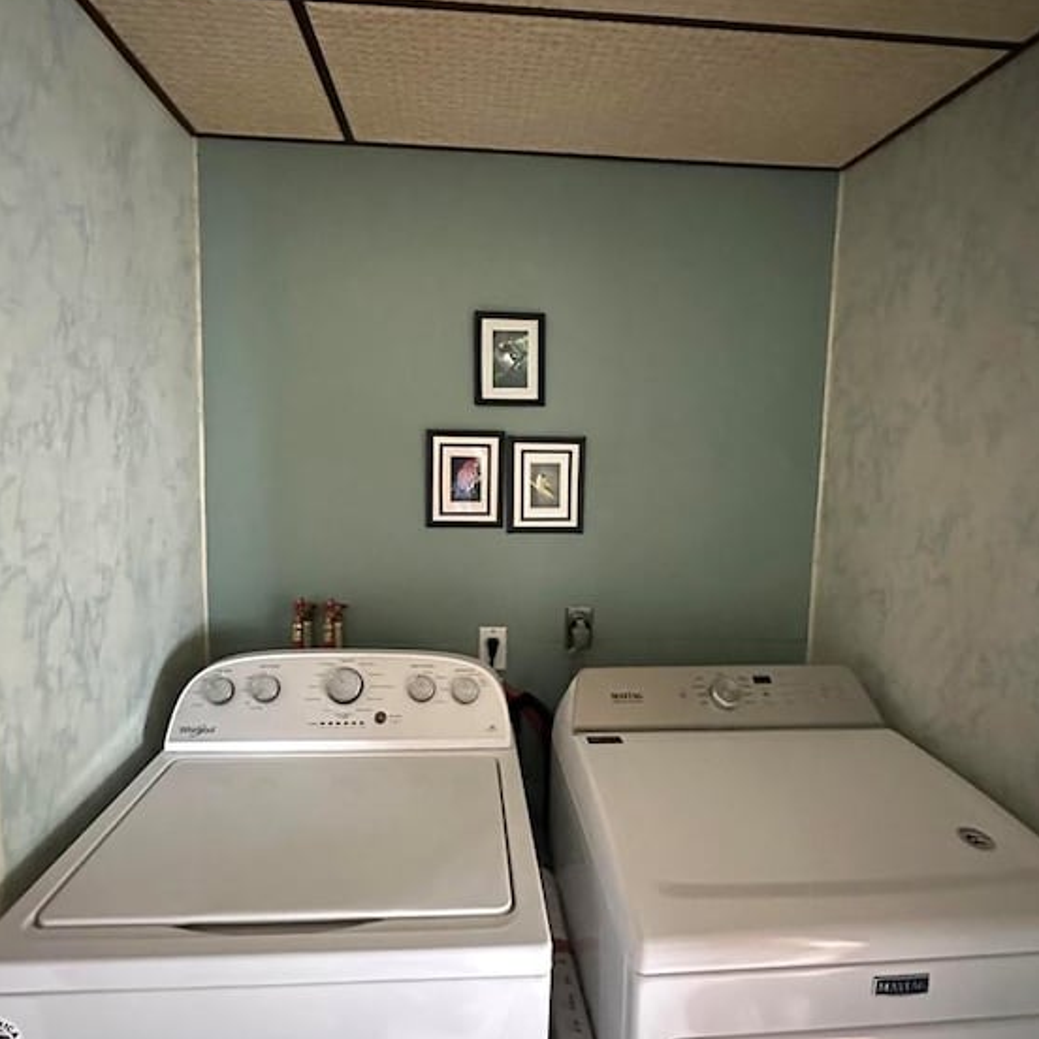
Looking at this photo, what's the depth of the washer lid at 300,844? Round it. Write numbers in words. forty inches
Distance of pixel 1038,143 from camera < 88 inches? yes
Find the distance between pixel 640,1013 and the camera. Round it. Write numbers in words. thirty-five inches
For this image, determine the depth of pixel 219,689. Round it. Write numbers in words. fifty-two inches
Find the depth of pixel 420,740. Round it. Write numbers in words. fifty-one inches
